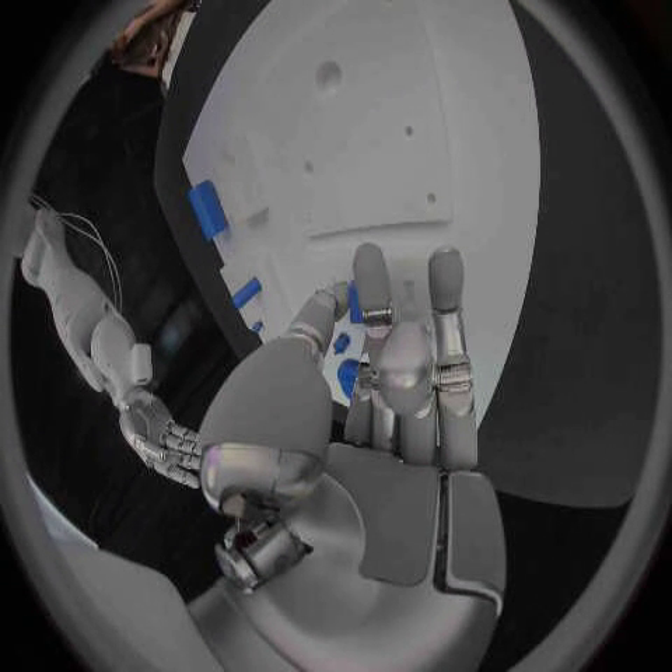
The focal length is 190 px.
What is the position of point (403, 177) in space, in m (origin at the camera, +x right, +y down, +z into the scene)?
(0.035, -0.068, 0.085)

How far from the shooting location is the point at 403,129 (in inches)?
2.79

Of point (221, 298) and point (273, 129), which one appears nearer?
point (273, 129)

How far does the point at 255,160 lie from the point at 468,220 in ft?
0.564

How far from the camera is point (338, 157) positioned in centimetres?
9.6

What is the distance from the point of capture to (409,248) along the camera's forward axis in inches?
4.32

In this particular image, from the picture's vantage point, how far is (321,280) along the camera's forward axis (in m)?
0.168

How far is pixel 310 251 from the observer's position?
16.1 centimetres

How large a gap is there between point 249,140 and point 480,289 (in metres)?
0.206

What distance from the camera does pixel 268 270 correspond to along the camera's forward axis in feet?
0.653

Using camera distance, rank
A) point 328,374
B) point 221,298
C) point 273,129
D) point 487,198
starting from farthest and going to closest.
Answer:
point 221,298 → point 328,374 → point 273,129 → point 487,198

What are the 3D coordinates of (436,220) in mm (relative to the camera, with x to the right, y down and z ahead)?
(52, -50, 87)

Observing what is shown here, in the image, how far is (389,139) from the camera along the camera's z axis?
0.252 feet

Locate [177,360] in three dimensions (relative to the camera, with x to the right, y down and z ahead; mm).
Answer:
(-1042, 125, 965)

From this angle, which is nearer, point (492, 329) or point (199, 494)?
point (492, 329)

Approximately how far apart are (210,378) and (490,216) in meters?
1.465

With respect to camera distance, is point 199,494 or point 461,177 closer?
point 461,177

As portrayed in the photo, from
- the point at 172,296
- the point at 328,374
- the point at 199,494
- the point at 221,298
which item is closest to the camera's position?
the point at 328,374

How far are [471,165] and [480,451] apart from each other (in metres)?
0.247

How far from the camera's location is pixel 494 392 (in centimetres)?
13.6

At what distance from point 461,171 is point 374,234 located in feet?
0.208

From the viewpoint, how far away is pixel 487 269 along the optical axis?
3.56 inches

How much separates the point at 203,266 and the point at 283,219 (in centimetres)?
35.3
